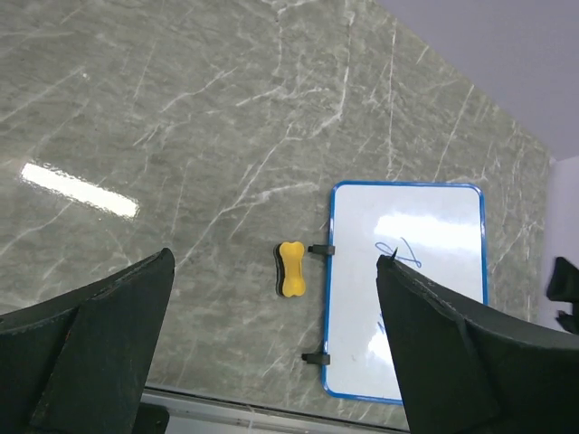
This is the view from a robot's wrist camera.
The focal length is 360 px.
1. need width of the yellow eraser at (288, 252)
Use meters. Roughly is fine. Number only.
0.03
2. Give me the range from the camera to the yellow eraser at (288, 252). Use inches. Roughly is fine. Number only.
19
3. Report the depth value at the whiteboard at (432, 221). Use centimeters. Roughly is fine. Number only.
49
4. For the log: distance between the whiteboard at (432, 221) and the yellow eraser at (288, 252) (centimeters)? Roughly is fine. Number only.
21
